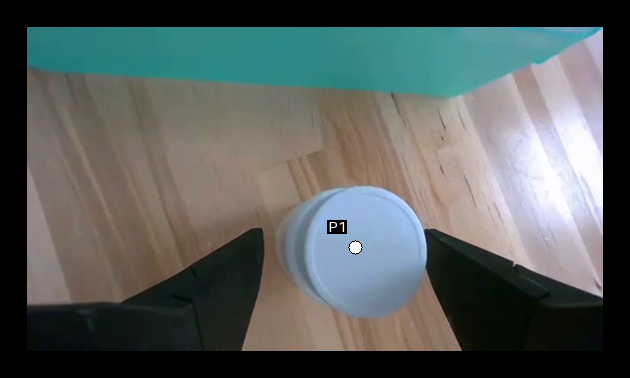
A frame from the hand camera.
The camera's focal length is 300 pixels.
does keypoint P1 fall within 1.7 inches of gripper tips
yes
